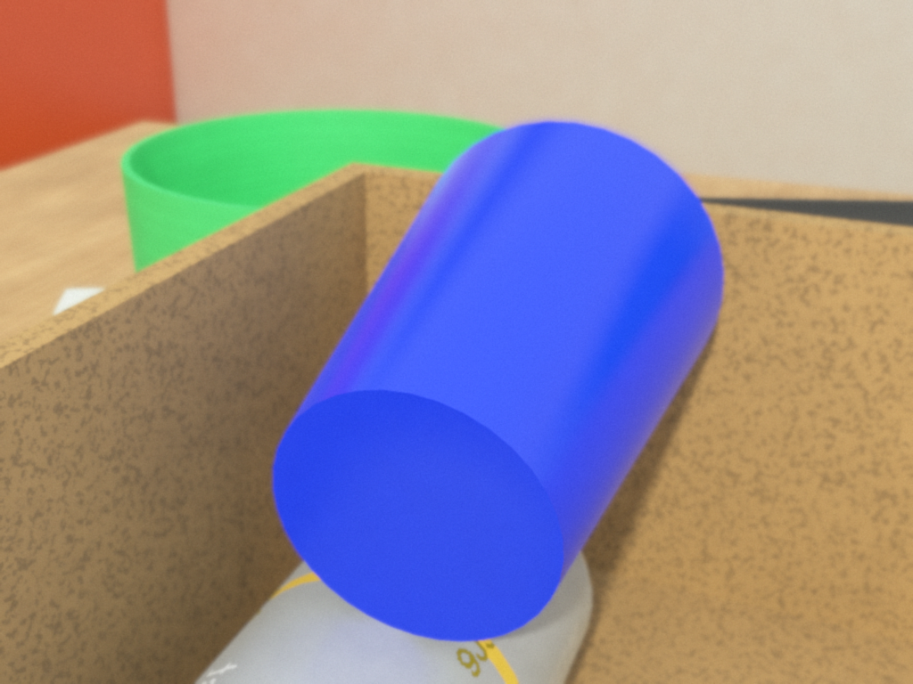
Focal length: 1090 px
sensor-to-cup at (500, 380) distance (centimetres) = 18
sensor-to-pixel (293, 400) distance (centimetres) = 29
sensor-to-pixel (892, 666) distance (centimetres) = 30
sensor-to-pixel (441, 408) distance (centimetres) = 18
sensor-to-pixel (875, 663) distance (centimetres) = 30
sensor-to-pixel (195, 116) distance (centimetres) = 456
